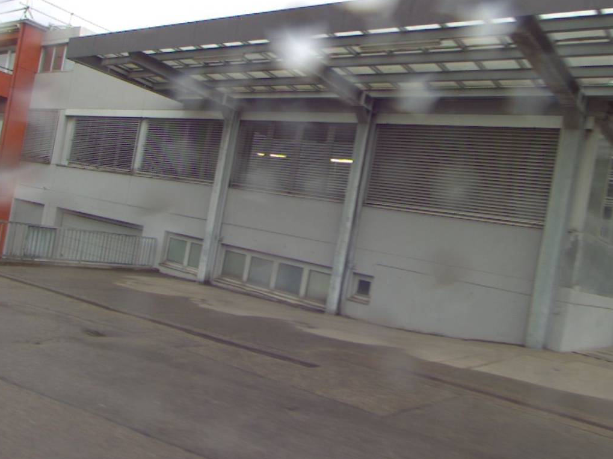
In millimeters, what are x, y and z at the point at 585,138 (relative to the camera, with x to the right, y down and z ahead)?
(5180, -1633, 11210)

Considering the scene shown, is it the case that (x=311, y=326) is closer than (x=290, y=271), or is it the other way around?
(x=311, y=326)

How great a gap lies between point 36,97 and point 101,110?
500 cm

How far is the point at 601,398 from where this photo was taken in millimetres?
7796

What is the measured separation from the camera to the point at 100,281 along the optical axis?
14.0 metres

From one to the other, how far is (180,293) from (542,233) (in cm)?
808

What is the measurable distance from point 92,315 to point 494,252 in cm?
769

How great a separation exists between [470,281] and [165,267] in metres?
9.66

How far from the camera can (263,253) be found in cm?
1570

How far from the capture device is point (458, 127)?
1283 cm

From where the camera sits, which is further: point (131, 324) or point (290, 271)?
point (290, 271)

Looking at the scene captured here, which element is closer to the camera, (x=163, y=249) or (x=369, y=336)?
(x=369, y=336)

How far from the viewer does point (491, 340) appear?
38.5ft

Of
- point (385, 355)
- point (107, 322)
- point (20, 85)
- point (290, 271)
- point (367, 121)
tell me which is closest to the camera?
point (107, 322)

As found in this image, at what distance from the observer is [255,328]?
9897mm

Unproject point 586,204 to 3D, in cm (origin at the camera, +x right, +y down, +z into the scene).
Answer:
(529, -45, 1138)

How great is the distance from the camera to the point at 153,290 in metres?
13.8

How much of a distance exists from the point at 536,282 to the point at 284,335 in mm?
5102

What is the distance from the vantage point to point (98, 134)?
2390 centimetres

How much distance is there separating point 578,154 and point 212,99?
928cm

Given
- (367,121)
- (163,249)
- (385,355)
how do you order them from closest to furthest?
(385,355), (367,121), (163,249)

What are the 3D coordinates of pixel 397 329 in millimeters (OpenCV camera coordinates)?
(1980, 2102, 12916)

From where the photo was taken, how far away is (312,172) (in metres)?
29.1
